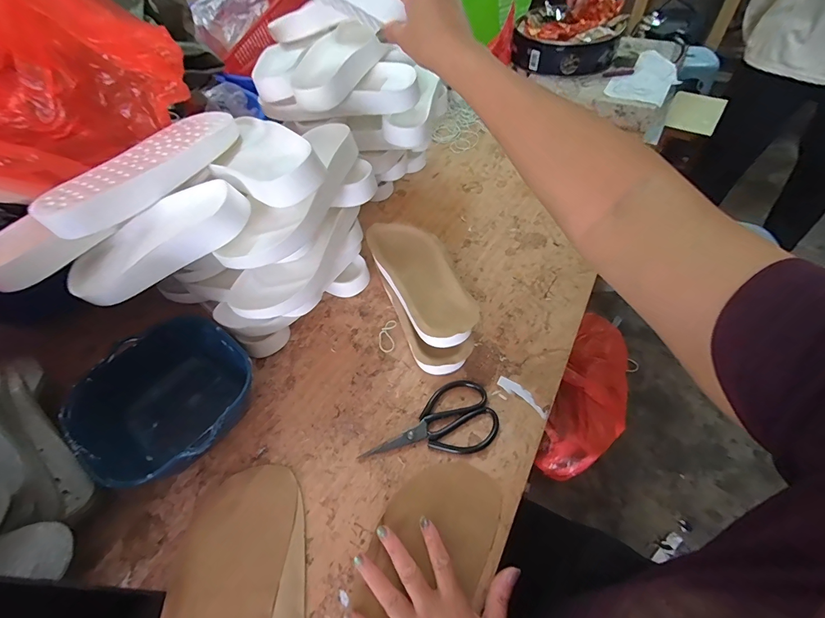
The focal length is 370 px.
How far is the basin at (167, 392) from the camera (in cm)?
45.7
